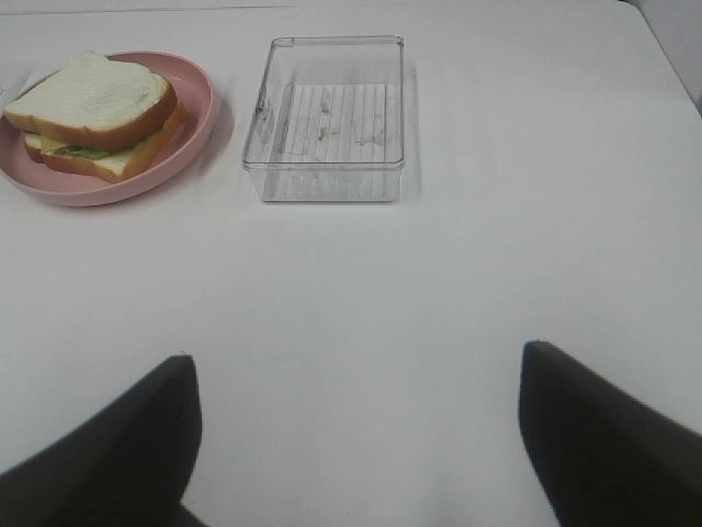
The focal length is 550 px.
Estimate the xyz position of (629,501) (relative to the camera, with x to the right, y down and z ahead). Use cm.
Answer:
(4.0, 3.7, 7.9)

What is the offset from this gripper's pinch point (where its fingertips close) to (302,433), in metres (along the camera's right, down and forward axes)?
(-0.031, 0.087, 0.224)

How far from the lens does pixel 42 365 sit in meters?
0.38

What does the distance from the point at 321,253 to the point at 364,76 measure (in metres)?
0.23

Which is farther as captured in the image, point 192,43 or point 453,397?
point 192,43

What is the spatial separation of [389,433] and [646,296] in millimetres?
210

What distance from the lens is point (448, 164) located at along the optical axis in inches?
19.37

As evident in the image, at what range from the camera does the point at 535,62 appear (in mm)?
581

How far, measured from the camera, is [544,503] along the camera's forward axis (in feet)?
1.03

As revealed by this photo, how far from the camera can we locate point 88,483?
2.86 inches

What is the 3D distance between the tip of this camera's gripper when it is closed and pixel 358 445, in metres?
0.24

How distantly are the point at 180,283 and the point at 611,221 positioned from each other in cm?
34.3

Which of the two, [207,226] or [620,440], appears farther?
[207,226]

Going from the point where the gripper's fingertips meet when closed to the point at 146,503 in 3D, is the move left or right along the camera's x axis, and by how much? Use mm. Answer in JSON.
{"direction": "left", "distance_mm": 34}

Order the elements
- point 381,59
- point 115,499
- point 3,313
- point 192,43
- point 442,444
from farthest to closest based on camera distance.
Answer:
point 192,43
point 381,59
point 3,313
point 442,444
point 115,499

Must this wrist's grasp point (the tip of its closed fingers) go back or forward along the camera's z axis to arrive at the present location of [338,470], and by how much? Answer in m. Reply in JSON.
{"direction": "forward", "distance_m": 0.210}

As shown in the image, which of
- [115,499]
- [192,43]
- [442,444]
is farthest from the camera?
[192,43]

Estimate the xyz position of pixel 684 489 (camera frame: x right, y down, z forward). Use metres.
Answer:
(0.040, 0.030, 0.067)

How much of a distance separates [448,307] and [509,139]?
195mm

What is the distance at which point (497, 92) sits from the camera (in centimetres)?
55.3

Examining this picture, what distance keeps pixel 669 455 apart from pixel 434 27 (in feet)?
2.04

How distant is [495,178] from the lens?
18.80 inches

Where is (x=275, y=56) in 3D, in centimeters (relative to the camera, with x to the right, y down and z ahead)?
(-7.5, -18.4, 54.3)

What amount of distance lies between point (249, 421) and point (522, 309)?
0.20 metres

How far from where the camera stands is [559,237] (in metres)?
0.43

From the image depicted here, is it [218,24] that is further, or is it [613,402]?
[218,24]

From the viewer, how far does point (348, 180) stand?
0.45 m
